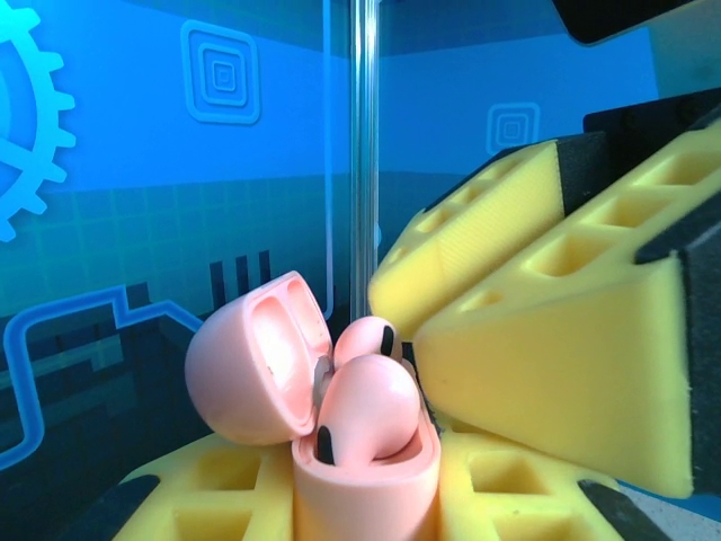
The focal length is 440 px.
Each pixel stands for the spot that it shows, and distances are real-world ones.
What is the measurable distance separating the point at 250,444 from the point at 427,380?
30 mm

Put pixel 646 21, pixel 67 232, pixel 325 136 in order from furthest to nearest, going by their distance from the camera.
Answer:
pixel 325 136 > pixel 67 232 > pixel 646 21

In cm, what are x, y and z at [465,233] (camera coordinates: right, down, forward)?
(2.5, -0.9, 10.5)

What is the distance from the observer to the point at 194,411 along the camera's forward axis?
0.599m

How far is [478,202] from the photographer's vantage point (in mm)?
106

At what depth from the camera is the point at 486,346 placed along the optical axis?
6.7cm

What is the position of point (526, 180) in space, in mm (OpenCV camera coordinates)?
(41, -22, 108)

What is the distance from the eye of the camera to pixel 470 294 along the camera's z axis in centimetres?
7.4

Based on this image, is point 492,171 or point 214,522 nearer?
point 214,522

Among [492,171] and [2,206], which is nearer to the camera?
[492,171]

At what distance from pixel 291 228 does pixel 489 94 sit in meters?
0.365

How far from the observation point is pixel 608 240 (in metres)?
0.065

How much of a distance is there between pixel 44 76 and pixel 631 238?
51.6 cm

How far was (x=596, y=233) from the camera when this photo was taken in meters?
0.068

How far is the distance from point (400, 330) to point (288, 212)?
1.993ft

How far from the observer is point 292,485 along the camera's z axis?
0.201 feet

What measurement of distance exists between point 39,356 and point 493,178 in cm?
49.4

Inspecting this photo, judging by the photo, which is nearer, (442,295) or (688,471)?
(688,471)

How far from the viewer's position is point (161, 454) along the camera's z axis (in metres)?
0.566

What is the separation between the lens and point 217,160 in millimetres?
574

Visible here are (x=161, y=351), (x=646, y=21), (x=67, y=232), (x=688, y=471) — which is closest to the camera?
(x=688, y=471)

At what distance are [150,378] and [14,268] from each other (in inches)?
7.82

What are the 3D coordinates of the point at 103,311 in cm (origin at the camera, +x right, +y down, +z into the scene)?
(-28.5, 4.6, 48.3)
